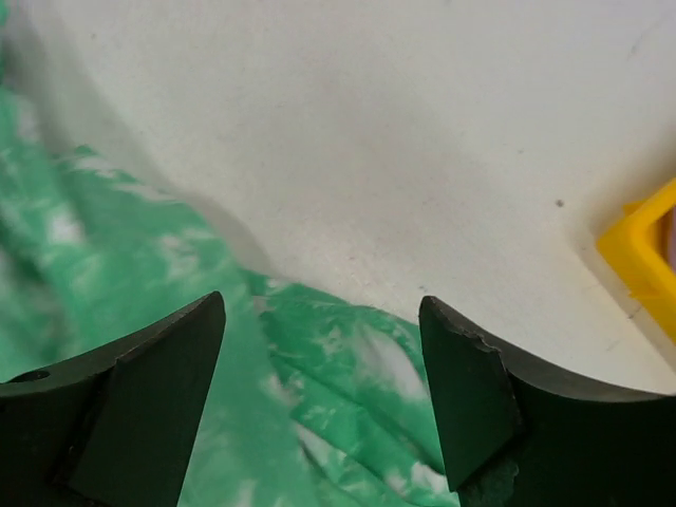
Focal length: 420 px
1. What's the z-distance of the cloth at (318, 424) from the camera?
294 mm.
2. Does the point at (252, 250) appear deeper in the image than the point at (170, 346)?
Yes.
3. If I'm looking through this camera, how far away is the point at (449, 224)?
344 mm.
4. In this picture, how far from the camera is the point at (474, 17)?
361 mm.
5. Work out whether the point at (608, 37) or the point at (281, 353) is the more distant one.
The point at (608, 37).
